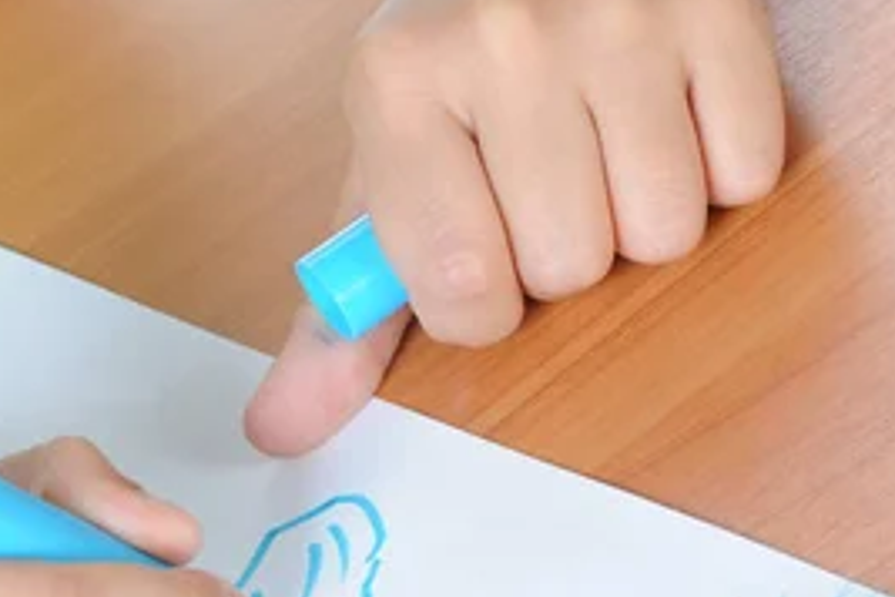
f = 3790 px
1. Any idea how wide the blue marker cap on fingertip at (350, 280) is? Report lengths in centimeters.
1.5 cm
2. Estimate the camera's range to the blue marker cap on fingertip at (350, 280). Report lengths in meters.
0.659 m
